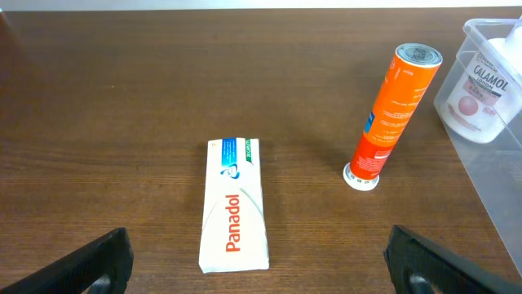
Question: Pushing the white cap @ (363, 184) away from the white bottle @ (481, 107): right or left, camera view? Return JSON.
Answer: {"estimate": "left"}

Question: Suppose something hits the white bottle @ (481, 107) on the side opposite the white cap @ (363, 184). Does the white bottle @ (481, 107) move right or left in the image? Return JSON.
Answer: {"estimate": "left"}

